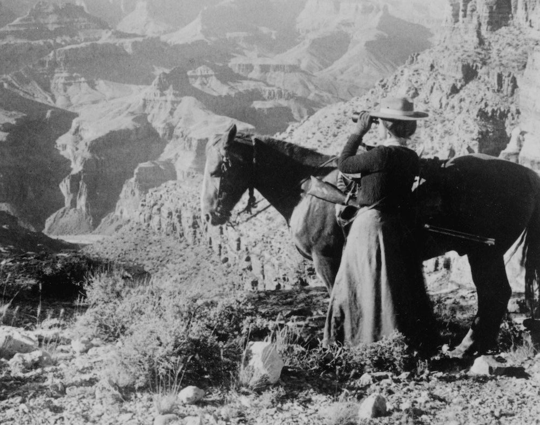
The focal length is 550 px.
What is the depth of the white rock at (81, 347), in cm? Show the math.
Edges: (70, 345), (92, 346)
Physical span ~ 22.2 cm
Apparent span = sqrt((92 - 70)**2 + (346 - 345)**2) = 22 px
Depth = focal length * physical span / apparent span = 550 * 22.2 / 22 = 555.0 cm
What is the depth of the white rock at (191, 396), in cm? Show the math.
Edges: (177, 394), (204, 394)
Physical span ~ 21.8 cm
Apparent span = 204 - 177 = 27 px
Depth = focal length * physical span / apparent span = 550 * 21.8 / 27 = 444.1 cm
